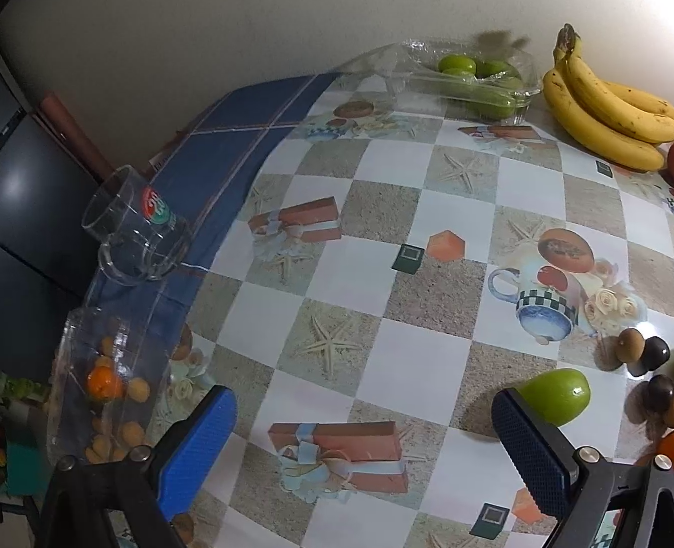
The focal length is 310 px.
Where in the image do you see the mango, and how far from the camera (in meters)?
[556, 396], 0.132 meters

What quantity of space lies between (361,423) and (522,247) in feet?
0.596

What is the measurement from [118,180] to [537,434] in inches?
14.73

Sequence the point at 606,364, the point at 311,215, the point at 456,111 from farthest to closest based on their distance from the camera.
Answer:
the point at 456,111 → the point at 311,215 → the point at 606,364

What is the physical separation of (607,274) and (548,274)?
2.33 inches

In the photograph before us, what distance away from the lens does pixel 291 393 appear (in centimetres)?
21.3

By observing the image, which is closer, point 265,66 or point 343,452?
point 343,452

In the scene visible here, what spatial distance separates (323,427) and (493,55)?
46.7cm

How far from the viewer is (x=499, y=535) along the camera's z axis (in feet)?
0.402

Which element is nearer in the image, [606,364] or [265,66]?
[606,364]

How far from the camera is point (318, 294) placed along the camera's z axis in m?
0.246

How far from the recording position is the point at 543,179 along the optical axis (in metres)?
0.233

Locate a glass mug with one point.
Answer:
(131, 230)

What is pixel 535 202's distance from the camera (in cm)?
22.5

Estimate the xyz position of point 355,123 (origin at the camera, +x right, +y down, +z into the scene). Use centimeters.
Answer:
(1.9, -18.2, 33.9)

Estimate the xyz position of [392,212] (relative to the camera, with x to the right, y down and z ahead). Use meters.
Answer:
(0.047, -0.053, 0.261)

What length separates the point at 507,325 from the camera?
0.191 metres

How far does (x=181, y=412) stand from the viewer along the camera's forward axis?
9.05 inches

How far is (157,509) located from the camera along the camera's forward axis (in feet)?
0.143
